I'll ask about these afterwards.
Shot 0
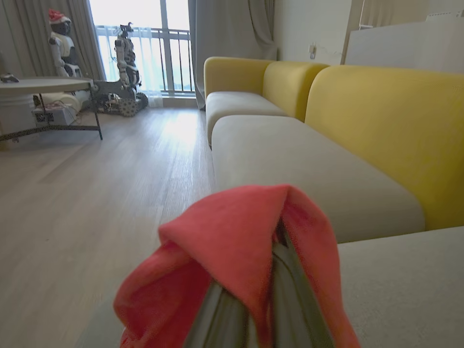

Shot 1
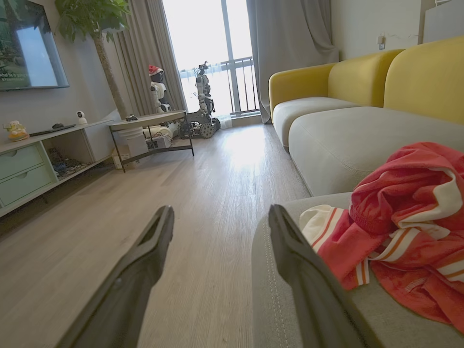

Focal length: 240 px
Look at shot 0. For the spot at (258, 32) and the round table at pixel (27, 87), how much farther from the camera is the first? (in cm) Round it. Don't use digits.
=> One hundred thirty-two centimetres.
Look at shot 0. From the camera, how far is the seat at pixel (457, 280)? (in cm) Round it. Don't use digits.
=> Thirty-five centimetres.
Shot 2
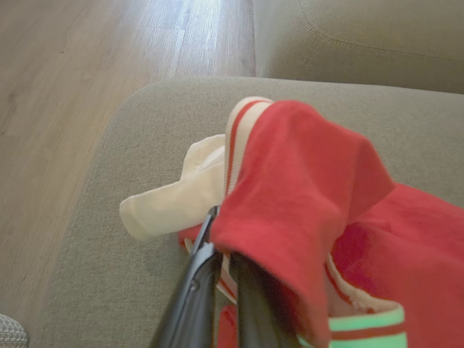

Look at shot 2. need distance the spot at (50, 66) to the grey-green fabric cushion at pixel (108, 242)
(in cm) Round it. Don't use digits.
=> Ninety-four centimetres.
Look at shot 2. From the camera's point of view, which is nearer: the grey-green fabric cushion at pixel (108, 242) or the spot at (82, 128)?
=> The grey-green fabric cushion at pixel (108, 242).
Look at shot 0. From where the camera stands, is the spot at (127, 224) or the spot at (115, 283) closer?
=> The spot at (115, 283).
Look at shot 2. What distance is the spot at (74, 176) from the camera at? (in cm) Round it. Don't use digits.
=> Fifty-nine centimetres.
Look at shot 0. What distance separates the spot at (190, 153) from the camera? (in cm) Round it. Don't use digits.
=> One hundred eighty-seven centimetres.
